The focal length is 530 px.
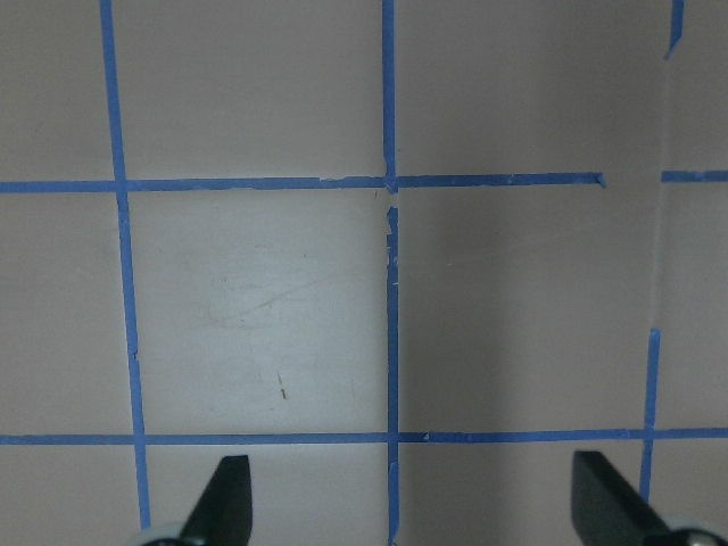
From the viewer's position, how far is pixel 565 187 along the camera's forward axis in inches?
18.15

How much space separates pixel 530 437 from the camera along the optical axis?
19.48 inches

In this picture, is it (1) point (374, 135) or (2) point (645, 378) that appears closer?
(1) point (374, 135)

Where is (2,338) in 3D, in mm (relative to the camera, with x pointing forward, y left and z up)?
(485, 336, -58)

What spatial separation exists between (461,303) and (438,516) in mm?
210

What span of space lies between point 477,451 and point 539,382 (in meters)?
0.087

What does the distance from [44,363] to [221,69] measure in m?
0.313

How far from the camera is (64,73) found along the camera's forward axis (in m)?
0.450

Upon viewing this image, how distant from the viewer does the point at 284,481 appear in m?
0.503

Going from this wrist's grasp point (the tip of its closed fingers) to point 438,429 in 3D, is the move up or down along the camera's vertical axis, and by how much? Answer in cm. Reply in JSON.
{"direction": "down", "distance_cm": 8.7}

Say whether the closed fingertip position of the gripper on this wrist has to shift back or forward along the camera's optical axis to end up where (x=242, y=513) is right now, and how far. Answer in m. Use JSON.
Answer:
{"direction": "back", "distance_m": 0.022}

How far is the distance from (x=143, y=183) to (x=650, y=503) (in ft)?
1.825

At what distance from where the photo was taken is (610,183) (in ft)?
1.510

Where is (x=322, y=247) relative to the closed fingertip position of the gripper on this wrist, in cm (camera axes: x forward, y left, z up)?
(31.0, 5.2, 8.2)

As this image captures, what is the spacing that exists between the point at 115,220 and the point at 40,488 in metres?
0.273

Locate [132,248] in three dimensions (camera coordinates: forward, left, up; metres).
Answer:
(0.472, 0.210, 0.024)

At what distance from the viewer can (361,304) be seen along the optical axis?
0.478 meters

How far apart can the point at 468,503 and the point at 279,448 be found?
0.616 feet

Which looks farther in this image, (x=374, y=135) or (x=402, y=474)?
(x=402, y=474)

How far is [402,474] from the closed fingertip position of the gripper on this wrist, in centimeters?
36.7

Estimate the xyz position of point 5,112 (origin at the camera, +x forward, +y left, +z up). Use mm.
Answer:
(455, 314, 142)

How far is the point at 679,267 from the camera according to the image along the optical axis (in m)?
0.470

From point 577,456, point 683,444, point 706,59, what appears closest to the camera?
point 577,456

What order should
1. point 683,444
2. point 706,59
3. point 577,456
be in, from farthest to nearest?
1. point 683,444
2. point 706,59
3. point 577,456

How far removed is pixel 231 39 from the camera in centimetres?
44.6

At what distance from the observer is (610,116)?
45.2 centimetres

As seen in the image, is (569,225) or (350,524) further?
(350,524)
